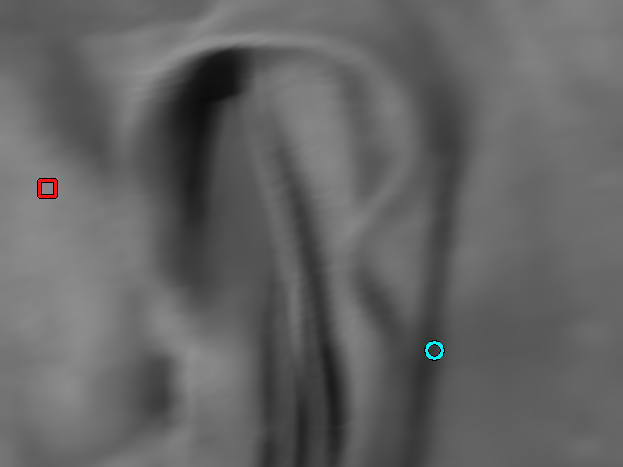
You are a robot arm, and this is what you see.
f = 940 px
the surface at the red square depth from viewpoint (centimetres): 19.1
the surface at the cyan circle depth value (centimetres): 21.0
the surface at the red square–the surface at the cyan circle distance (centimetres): 9.0
